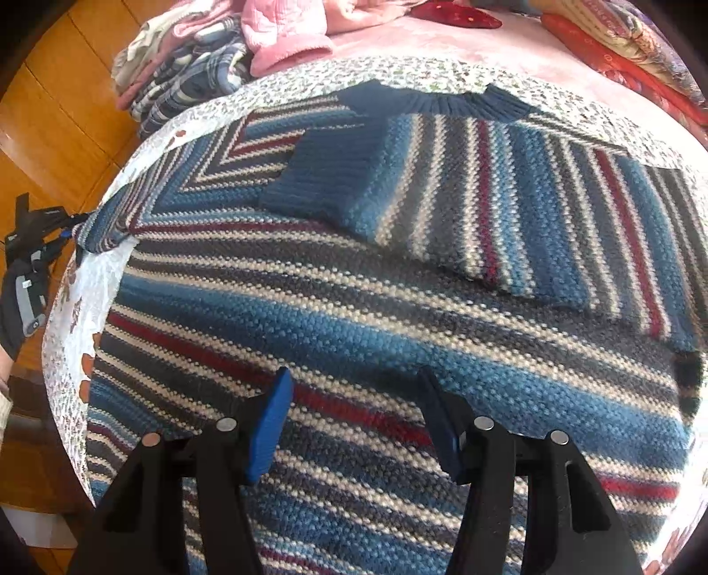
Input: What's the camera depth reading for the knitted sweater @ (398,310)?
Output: roughly 5.4 inches
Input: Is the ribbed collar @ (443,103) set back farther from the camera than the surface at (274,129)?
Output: nope
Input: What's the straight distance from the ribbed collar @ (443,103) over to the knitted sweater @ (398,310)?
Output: roughly 7.9 inches
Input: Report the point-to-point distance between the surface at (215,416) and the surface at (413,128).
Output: roughly 9.4 inches
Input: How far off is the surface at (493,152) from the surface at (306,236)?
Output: roughly 5.6 inches
